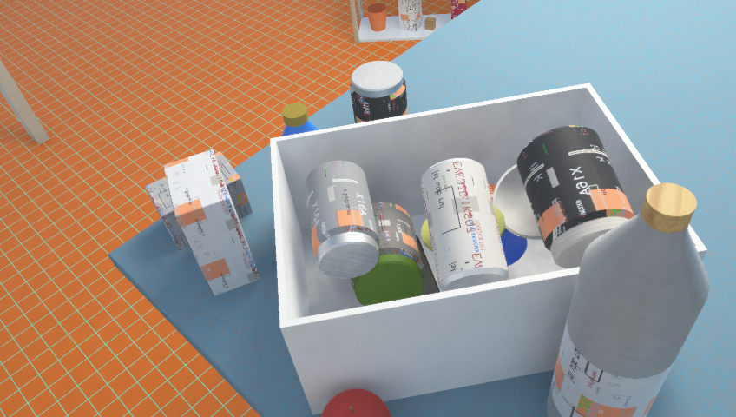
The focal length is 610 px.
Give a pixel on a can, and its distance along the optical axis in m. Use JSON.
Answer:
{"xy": [463, 225], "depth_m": 0.559}

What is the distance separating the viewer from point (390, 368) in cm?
59.9

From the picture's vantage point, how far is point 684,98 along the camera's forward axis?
93.7 cm

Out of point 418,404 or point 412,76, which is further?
point 412,76

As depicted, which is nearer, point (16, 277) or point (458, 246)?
point (458, 246)

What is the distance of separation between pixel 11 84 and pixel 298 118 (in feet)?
6.201

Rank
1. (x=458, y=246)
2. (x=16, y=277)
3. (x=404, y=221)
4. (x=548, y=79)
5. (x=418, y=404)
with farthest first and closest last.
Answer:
(x=16, y=277) → (x=548, y=79) → (x=404, y=221) → (x=418, y=404) → (x=458, y=246)

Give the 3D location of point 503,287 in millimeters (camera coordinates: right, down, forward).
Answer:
(118, 69, 528)

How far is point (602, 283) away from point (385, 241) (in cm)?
27.3

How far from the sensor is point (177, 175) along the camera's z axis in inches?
27.76

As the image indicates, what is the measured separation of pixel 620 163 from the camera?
656 millimetres

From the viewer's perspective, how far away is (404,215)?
0.718 metres

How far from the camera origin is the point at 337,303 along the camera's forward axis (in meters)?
0.736

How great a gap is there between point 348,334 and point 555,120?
38.2 centimetres

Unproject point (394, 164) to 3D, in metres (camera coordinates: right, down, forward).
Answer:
(0.033, -0.054, 0.750)

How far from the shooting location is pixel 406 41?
101.00 inches

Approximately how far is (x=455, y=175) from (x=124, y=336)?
1382 mm

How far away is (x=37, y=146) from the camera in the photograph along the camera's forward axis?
2319 millimetres

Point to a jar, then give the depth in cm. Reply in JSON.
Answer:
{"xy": [342, 220], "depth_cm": 60.6}
